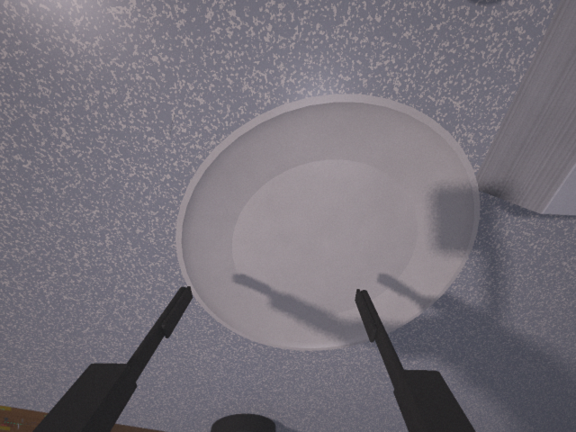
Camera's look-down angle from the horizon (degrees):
64 degrees
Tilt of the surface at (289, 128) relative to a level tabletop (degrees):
21 degrees
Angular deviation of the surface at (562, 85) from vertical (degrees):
0 degrees
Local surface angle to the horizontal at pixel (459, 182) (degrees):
26 degrees
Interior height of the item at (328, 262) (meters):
0.01 meters
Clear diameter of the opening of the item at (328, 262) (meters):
0.20 meters
